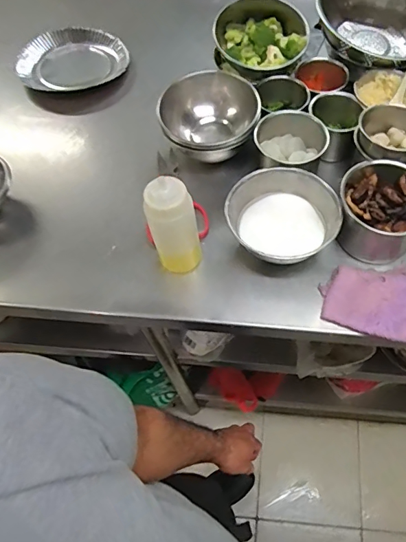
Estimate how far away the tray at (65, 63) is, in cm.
90.4
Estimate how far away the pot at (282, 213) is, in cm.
68.5
